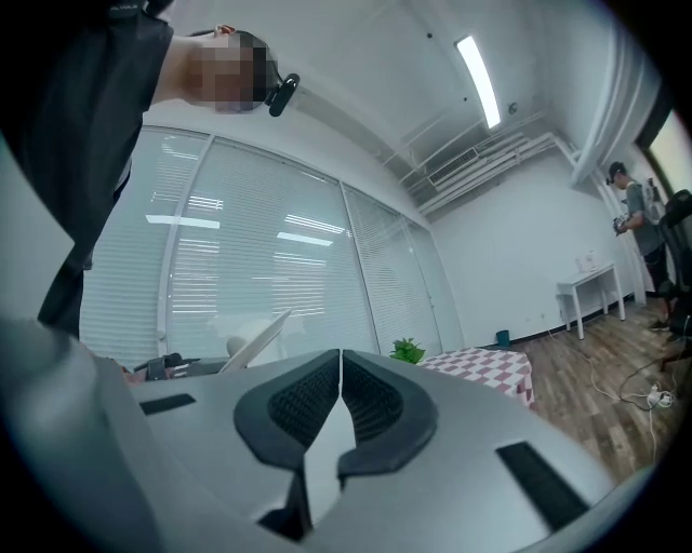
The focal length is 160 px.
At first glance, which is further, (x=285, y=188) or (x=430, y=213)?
(x=430, y=213)

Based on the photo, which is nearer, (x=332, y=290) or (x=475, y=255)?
(x=332, y=290)

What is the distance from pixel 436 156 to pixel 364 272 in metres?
2.411

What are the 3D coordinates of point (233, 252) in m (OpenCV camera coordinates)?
(-0.511, -0.095, 0.638)

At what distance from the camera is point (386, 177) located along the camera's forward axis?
2166 mm

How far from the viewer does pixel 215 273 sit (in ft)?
1.852

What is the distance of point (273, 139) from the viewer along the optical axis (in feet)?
3.224

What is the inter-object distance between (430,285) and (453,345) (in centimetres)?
85.5

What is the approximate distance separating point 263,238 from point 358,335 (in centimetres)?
74.0

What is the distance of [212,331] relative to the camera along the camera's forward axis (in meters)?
0.492

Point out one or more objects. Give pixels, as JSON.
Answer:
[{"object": "plate", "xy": [255, 340]}]

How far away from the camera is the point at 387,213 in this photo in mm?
1743

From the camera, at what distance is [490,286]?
1.995 m

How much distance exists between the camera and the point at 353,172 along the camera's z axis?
5.091 ft

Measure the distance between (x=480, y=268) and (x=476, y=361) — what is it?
77.95 inches

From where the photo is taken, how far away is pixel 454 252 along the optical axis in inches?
94.66

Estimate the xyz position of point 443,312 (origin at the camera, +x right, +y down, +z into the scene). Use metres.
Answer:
(1.222, 0.498, 1.864)

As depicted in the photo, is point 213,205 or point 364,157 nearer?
point 213,205
